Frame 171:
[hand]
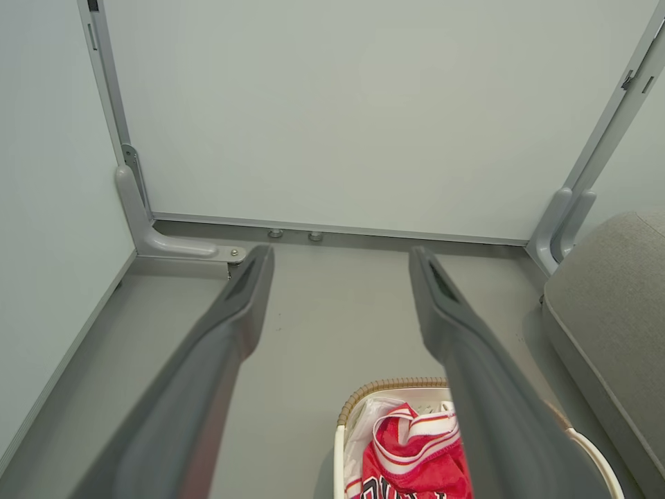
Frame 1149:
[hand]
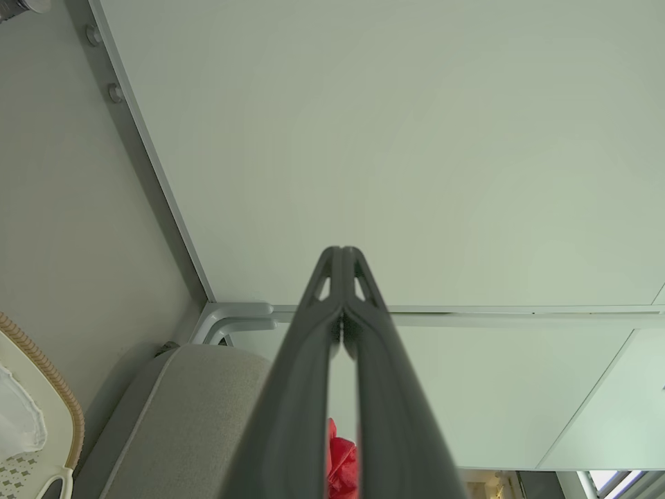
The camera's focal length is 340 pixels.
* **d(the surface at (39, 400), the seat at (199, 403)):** 286 millimetres
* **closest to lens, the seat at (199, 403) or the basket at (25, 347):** the basket
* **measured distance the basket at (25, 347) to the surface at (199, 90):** 505 millimetres
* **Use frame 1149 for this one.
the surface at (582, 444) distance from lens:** 1144 millimetres
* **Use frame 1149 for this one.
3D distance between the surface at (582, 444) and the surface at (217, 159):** 1506 millimetres
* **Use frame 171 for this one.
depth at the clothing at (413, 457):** 392 millimetres
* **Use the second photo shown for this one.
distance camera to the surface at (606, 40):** 531 millimetres
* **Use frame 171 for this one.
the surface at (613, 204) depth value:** 841 millimetres
